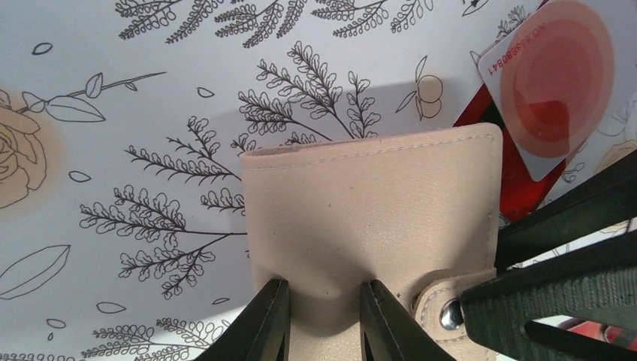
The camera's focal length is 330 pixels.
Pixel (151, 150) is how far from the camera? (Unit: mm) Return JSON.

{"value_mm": 84}

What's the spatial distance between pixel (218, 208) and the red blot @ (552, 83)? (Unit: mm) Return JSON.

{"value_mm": 123}

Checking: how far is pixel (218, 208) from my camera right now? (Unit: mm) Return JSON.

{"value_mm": 92}

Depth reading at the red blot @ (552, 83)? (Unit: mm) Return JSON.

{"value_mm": 116}

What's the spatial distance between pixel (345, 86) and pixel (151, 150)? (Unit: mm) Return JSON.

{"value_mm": 56}

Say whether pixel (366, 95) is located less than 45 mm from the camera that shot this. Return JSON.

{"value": false}

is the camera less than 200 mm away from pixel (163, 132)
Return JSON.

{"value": true}

